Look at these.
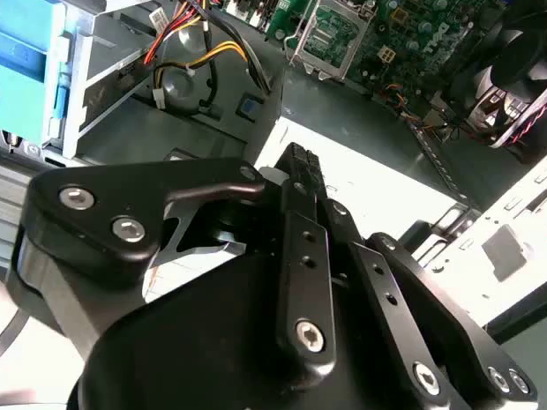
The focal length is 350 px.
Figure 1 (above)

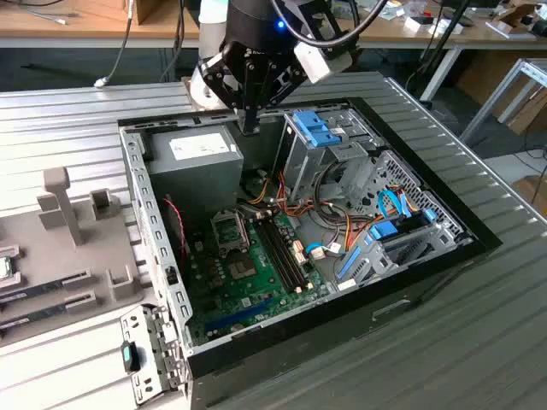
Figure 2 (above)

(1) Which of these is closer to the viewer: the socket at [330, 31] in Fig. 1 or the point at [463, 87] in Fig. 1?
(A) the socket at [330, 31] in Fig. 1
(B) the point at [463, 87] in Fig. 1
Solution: (B)
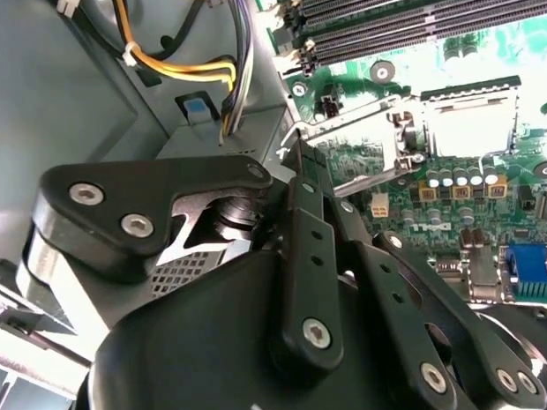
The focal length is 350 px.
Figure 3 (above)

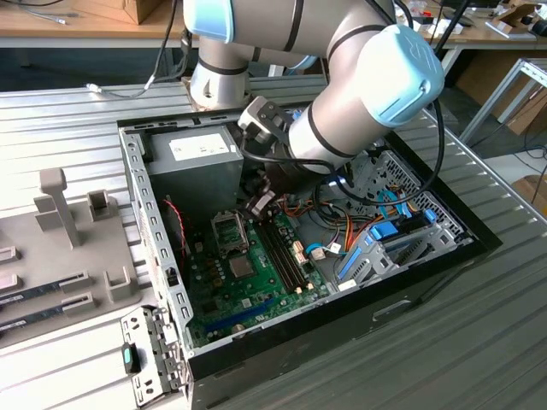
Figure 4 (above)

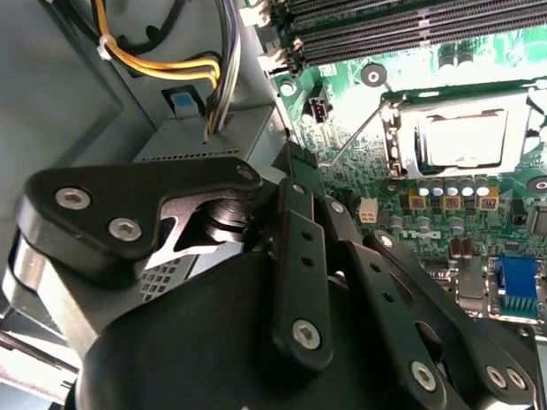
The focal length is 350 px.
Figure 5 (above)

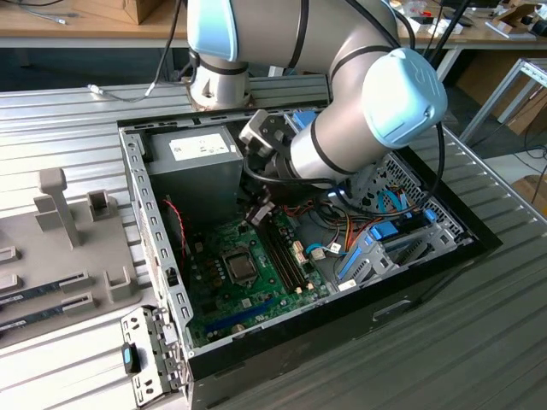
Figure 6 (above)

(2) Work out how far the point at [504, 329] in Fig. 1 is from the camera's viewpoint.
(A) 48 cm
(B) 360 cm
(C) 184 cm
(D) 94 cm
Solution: (C)
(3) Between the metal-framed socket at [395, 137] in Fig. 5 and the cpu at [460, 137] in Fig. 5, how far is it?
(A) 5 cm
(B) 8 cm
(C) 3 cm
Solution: (C)
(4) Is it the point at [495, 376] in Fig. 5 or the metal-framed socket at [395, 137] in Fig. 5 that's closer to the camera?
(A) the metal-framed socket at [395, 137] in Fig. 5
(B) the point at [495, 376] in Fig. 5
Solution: (B)
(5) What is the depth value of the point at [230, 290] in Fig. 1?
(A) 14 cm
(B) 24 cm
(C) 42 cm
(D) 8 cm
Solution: (D)
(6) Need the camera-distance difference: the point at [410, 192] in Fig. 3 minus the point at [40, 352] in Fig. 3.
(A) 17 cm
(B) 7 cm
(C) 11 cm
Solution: (B)
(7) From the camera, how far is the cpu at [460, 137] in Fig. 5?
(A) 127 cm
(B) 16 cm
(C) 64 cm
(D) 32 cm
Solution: (B)
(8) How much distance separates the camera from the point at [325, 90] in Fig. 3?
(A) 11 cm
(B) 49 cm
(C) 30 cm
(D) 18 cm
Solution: (D)
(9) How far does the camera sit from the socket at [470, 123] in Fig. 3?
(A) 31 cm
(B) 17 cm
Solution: (B)
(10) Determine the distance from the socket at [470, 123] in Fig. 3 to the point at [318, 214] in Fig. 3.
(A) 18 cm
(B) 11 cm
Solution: (B)
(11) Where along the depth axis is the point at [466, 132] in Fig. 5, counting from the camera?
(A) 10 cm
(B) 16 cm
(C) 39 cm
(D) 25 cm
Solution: (B)
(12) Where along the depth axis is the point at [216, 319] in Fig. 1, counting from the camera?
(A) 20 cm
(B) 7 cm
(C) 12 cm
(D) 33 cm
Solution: (B)
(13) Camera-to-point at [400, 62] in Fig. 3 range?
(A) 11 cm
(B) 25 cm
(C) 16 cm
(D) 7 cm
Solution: (C)
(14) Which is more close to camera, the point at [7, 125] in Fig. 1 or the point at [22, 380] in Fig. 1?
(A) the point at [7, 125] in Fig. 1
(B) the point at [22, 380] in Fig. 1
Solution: (A)
